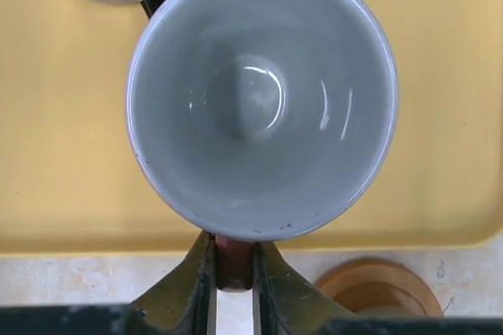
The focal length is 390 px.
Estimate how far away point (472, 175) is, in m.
0.220
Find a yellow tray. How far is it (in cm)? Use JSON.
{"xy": [32, 172], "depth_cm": 19.3}
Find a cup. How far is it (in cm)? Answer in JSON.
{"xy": [261, 97], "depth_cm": 13.1}
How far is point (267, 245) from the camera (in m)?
0.122
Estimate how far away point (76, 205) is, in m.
0.197
